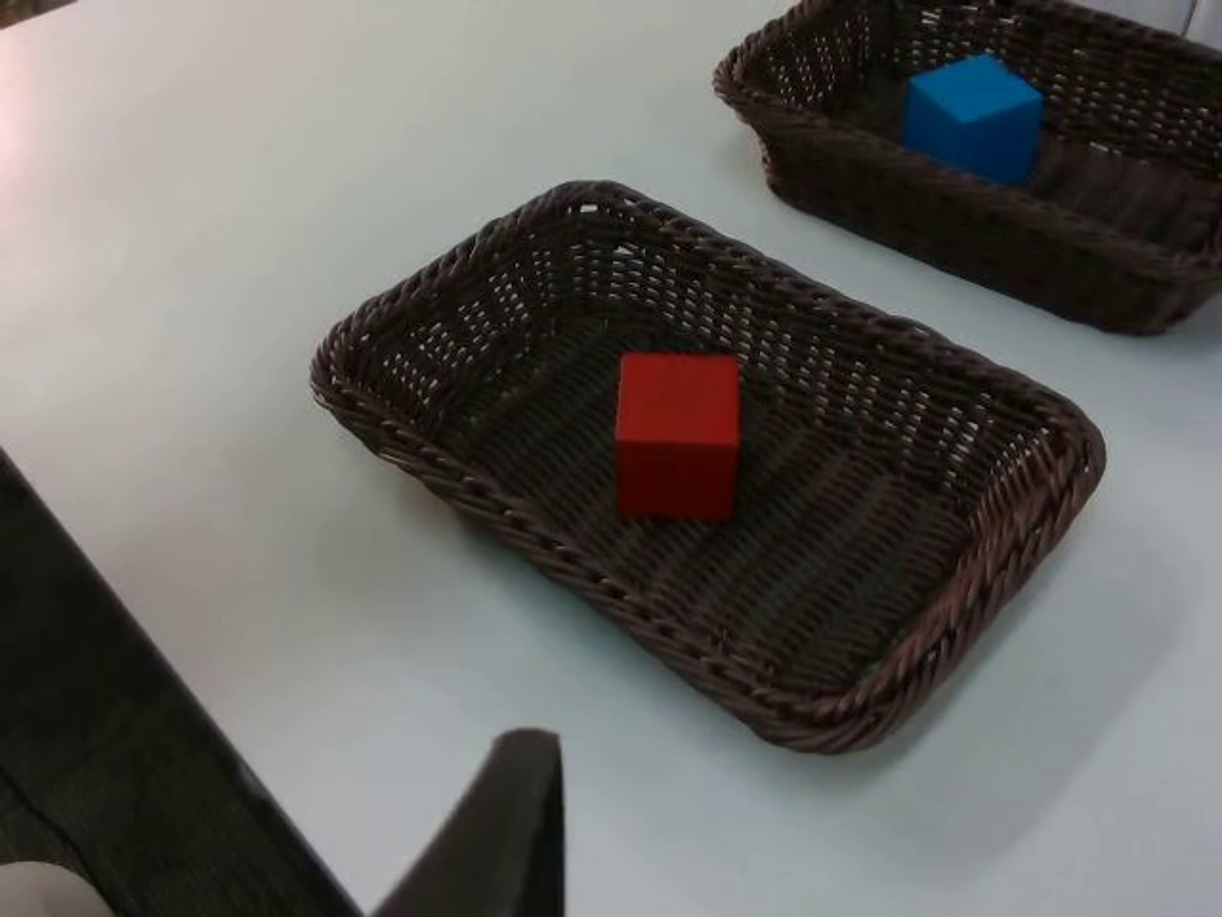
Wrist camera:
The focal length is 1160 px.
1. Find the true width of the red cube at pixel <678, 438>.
Somewhere near 0.049 m.
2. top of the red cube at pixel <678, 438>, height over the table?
It reaches 0.062 m.
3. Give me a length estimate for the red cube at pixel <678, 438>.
Best guess, 0.069 m.
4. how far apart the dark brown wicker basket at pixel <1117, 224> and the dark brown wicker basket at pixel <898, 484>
0.225 m or so.
